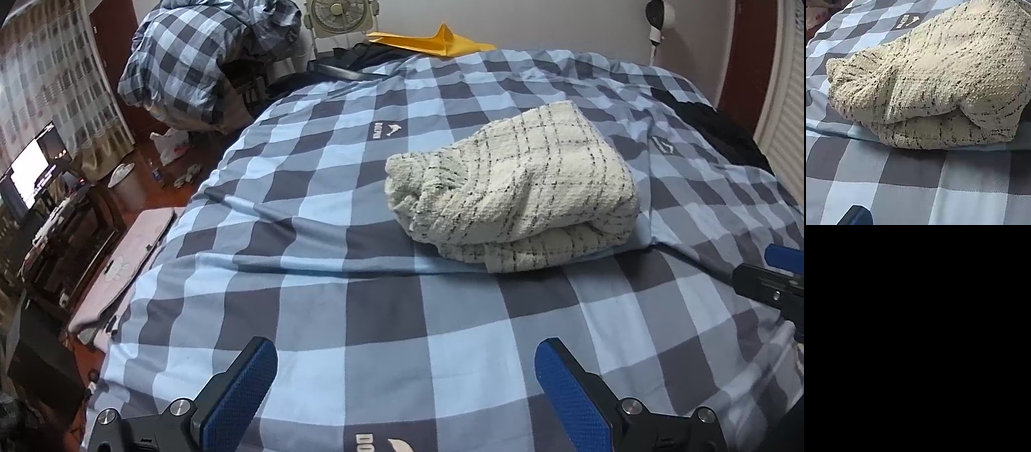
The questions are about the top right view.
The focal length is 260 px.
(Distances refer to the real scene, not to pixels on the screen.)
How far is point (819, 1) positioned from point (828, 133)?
138.0cm

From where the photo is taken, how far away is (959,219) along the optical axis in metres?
0.25

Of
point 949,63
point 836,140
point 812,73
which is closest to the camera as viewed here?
point 949,63

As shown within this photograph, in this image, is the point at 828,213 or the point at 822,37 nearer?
the point at 828,213

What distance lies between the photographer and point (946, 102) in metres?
0.24

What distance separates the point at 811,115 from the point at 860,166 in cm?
18.4

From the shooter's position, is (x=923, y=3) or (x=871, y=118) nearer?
(x=871, y=118)

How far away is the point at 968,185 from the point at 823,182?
0.698ft

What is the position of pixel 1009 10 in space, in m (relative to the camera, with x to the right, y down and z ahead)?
(0.105, -0.127, 0.286)

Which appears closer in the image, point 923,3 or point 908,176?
point 908,176

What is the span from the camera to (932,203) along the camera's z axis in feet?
0.90

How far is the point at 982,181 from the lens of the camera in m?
0.27

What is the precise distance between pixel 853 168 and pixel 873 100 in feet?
0.35

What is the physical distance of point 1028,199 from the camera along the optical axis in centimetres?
23.9

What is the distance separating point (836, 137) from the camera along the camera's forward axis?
0.41 m

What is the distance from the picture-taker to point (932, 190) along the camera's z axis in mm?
285

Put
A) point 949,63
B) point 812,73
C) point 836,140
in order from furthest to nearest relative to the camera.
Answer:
point 812,73 > point 836,140 > point 949,63

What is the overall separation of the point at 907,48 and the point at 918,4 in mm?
387

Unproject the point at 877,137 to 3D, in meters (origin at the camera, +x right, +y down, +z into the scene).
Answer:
(-0.058, 0.034, 0.366)

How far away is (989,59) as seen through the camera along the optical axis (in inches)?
9.27

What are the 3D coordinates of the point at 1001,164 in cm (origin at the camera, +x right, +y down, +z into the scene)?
(9.3, 5.9, 27.8)

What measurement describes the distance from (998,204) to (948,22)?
0.22 m

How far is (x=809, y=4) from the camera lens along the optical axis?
5.119 feet
